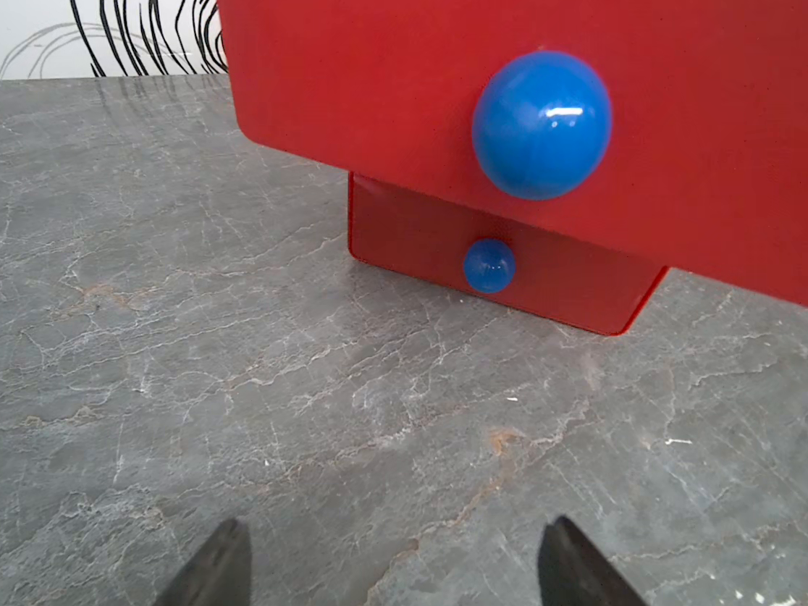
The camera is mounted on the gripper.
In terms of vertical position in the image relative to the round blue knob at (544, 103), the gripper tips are further down.
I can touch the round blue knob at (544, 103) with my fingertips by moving 31 mm to the right, 70 mm up and 40 mm forward.
